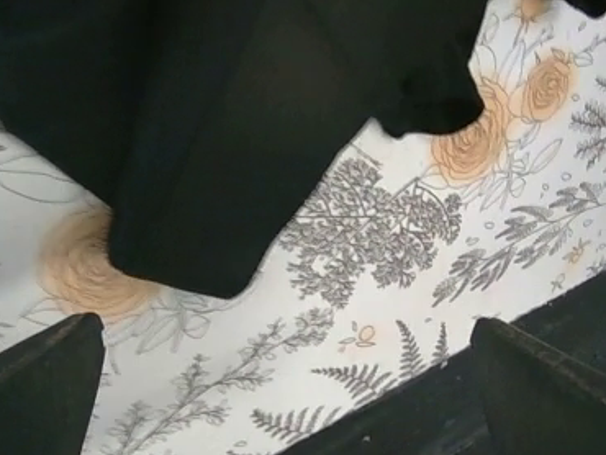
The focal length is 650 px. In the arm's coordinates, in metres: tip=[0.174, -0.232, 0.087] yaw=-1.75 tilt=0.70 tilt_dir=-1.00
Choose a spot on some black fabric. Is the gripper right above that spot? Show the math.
Black fabric: pixel (185, 27)
Spot straight below the gripper: (202, 259)
Gap right in the picture ≈ 0.000 m
Gap up in the picture ≈ 0.064 m
Picture right, in the arm's axes = (cos(yaw), sin(yaw)) = (cos(-1.75), sin(-1.75)) = (-0.178, -0.984)
Picture up, in the arm's axes = (-sin(yaw), cos(yaw)) = (0.984, -0.178)
Move = gap right × picture right + gap up × picture up = 0.000 × (-0.178, -0.984) + 0.064 × (0.984, -0.178) = (0.063, -0.011) m
Target = tip + move = (0.174, -0.232) + (0.063, -0.011) = (0.237, -0.243) m
Length of the move = √(0.063² + (-0.011)²) = 0.064 m
Lined up (within 0.02 m)? 0.064 ≥ 0.02, so no
